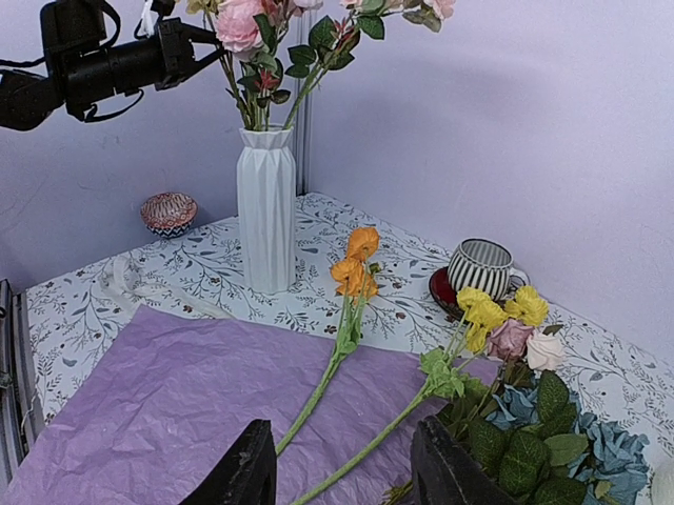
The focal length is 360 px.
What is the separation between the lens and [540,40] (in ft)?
1.369

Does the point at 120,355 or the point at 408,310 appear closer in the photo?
the point at 120,355

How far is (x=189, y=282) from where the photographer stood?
535 millimetres

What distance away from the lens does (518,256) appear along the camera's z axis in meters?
0.572

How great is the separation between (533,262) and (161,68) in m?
0.617

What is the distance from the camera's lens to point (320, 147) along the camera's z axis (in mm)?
849

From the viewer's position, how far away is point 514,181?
0.536 meters

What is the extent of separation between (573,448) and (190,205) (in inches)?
28.52

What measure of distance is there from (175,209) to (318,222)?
30.1 centimetres

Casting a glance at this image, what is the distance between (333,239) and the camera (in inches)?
27.18

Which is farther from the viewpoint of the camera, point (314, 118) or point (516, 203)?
point (314, 118)

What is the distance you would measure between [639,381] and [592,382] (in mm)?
97

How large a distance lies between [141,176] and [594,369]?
2.802ft

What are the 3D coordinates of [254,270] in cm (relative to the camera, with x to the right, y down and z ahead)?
(-12.1, 2.9, 50.7)

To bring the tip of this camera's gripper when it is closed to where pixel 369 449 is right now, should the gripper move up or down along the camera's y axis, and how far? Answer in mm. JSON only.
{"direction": "down", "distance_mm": 138}

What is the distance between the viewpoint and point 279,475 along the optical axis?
284 mm

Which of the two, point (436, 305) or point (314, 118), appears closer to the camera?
point (436, 305)

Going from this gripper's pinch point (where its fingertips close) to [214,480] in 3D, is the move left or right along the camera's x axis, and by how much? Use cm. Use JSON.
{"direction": "left", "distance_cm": 2.7}

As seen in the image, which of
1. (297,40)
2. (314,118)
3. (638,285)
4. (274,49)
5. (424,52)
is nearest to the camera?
(274,49)

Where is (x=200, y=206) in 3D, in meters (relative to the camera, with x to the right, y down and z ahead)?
(-0.309, -0.098, 0.759)

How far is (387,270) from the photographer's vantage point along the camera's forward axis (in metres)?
0.605

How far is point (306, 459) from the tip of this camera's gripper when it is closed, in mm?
256

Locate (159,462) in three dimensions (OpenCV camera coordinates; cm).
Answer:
(-17.2, 20.4, 27.4)

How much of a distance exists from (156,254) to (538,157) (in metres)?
0.676

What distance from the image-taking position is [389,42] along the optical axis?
0.611 m

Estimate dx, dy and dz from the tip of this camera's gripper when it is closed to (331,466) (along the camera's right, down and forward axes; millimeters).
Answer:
(-8, 151, 202)

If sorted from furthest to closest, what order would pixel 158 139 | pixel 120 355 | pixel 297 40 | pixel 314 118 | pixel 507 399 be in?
pixel 314 118
pixel 297 40
pixel 158 139
pixel 120 355
pixel 507 399
